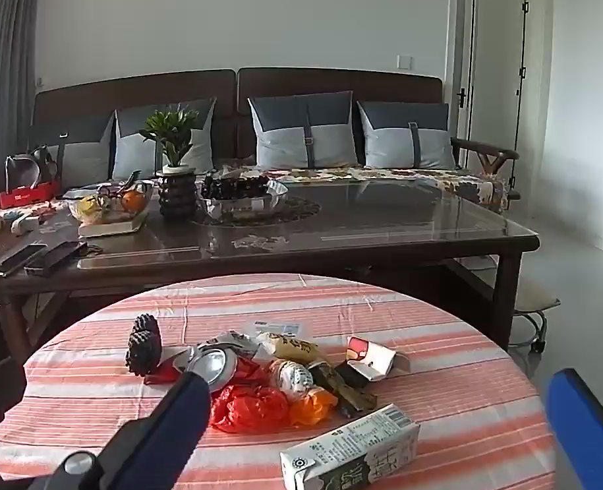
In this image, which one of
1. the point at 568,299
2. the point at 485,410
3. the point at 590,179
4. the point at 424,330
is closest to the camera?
the point at 485,410

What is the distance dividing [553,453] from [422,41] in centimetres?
263.0

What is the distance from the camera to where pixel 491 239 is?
0.853 metres

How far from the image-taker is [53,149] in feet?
6.214

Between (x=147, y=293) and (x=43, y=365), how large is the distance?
24.8 centimetres

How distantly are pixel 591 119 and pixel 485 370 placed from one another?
8.737ft

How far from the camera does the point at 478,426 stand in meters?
0.361

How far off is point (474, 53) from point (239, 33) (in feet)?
7.314

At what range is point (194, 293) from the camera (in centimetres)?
68.6

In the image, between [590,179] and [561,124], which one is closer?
[590,179]

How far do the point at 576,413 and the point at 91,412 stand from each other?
46.7 cm

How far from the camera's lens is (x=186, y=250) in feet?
2.659

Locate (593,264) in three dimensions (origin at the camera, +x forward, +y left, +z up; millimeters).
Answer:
(1965, -1723, -96)

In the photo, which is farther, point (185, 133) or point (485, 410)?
point (185, 133)

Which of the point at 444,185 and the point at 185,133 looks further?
the point at 444,185

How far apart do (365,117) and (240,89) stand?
738 mm

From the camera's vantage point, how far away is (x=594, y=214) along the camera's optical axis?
2262 millimetres

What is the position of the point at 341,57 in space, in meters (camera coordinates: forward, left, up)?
(2.317, -0.209, 1.161)

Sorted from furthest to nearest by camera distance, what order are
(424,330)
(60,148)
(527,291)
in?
(60,148) > (527,291) > (424,330)

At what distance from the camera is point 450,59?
2.416 meters

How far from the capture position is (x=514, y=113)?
2901 millimetres

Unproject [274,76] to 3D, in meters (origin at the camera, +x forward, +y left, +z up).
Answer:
(2.222, 0.185, 0.975)

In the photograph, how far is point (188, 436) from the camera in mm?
96
